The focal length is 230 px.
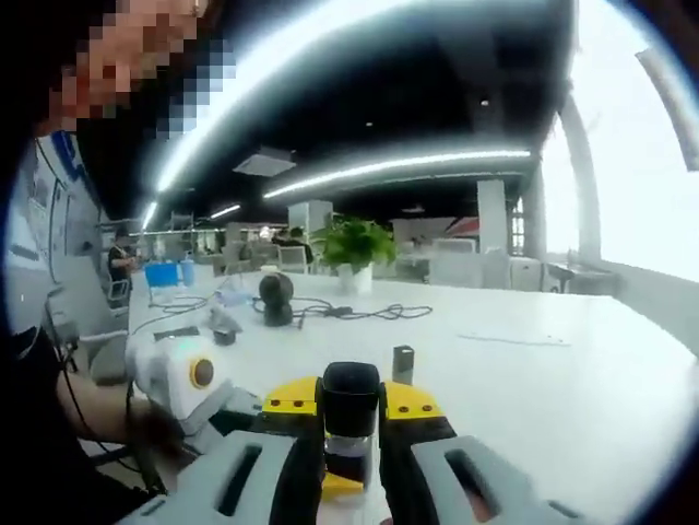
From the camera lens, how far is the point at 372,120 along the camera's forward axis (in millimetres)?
2547

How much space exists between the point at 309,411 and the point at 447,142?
146.57 inches

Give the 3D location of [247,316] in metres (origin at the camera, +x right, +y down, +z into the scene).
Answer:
(-0.342, 0.143, 0.638)

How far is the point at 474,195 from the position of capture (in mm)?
4290

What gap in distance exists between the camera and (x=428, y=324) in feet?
1.861

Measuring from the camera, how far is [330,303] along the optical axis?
0.800 m

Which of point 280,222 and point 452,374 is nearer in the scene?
point 452,374

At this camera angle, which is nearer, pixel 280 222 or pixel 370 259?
pixel 370 259

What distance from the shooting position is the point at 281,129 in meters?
2.598

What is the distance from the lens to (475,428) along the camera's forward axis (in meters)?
0.203

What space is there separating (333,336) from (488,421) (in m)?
0.380

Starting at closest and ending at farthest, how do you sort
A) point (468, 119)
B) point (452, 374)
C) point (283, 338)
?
point (452, 374) < point (283, 338) < point (468, 119)

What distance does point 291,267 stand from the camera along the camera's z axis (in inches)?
129.80

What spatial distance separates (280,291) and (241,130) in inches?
118.94

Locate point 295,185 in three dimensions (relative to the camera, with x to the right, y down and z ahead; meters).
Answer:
(-1.303, -1.697, 4.361)

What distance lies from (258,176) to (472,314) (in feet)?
15.078

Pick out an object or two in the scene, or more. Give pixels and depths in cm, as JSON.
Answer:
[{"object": "cap", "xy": [351, 396], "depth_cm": 9.0}, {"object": "potted plant", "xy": [355, 249], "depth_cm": 87.1}]

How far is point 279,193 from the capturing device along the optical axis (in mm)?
4580
